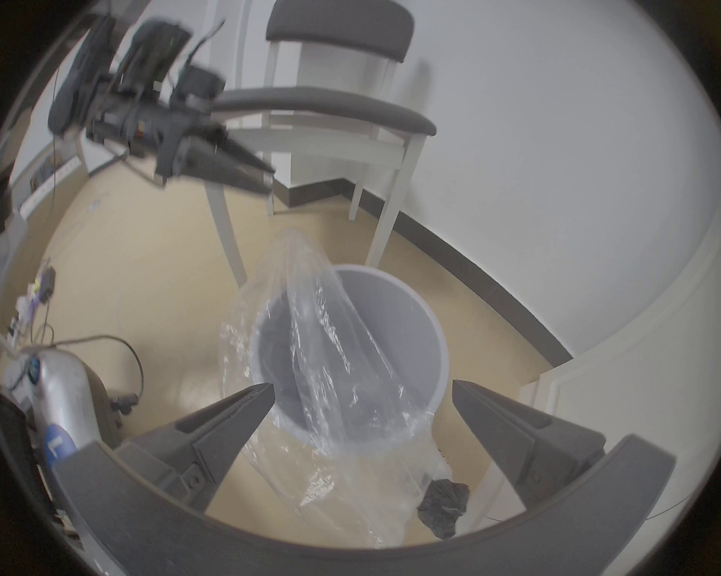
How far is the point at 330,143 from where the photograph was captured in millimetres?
244

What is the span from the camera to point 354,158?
271mm

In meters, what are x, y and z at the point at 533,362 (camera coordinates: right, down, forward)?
(0.617, 0.263, 0.518)

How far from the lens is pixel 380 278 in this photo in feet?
0.916

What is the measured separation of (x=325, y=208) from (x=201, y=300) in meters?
0.601

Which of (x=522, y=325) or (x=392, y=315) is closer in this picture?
(x=392, y=315)

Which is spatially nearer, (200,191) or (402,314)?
(402,314)

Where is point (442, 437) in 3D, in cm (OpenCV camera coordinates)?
(18.5, 33.5, 35.0)

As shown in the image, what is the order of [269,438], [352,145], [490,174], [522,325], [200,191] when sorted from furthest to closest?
[200,191], [522,325], [490,174], [269,438], [352,145]

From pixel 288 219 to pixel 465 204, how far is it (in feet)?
2.102

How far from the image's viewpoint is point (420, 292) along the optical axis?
60.9cm

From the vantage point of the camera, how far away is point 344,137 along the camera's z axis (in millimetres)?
240

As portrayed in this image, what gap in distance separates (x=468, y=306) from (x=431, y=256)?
240 millimetres

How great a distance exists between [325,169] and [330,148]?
59.2 centimetres

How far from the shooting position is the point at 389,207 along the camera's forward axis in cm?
35.0

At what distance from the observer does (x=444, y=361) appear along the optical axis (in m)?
0.211

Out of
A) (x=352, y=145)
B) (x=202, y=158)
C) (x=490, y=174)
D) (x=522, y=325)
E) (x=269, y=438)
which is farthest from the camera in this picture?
(x=522, y=325)

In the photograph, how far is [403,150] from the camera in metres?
0.267

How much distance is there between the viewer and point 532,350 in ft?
1.814

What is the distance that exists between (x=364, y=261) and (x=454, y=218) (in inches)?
13.69

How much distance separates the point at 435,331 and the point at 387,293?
0.295ft

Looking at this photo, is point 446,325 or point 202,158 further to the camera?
point 446,325

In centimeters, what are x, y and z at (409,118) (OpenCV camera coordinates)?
(6.9, -23.7, 21.1)
